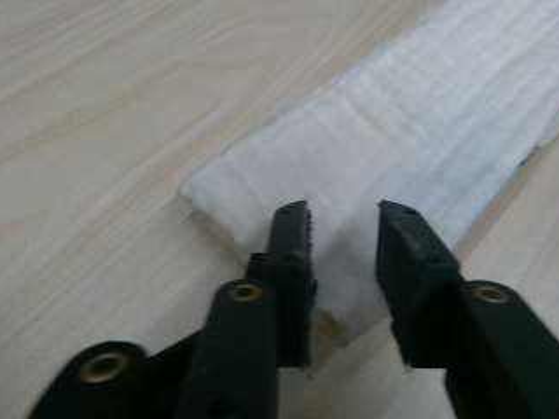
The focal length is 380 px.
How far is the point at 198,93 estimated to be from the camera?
155mm

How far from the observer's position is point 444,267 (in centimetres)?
7.0

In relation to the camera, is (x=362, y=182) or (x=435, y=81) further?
(x=435, y=81)

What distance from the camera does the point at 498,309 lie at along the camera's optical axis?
0.202 feet

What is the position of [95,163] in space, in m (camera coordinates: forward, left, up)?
(0.142, 0.066, 0.017)

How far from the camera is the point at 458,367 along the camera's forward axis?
0.07 m

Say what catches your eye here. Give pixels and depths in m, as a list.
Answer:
- cloth (428, 131): 0.144 m

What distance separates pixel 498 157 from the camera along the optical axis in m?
0.14

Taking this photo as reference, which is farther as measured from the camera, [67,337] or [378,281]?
[67,337]

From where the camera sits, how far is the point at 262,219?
11.1 cm

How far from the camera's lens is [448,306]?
7.1 centimetres

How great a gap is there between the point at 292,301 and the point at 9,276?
0.330 feet

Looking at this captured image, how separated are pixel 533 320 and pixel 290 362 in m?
0.04

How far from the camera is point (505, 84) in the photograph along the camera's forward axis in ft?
0.51

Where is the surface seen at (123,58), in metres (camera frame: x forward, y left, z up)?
(0.163, 0.065, 0.063)

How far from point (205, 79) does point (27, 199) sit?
0.08 m

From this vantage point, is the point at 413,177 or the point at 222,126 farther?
the point at 222,126

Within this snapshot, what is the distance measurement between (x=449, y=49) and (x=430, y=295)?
136 mm
